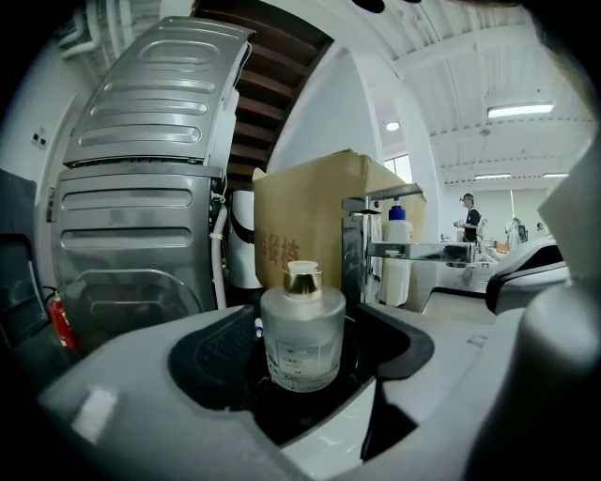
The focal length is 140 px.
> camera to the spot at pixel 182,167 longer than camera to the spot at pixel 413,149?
nope
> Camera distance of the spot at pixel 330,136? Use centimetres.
About 97.3cm.
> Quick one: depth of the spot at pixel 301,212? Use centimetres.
About 31.3cm from the camera.
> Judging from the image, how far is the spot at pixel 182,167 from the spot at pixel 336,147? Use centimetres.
That's roughly 99.5cm.
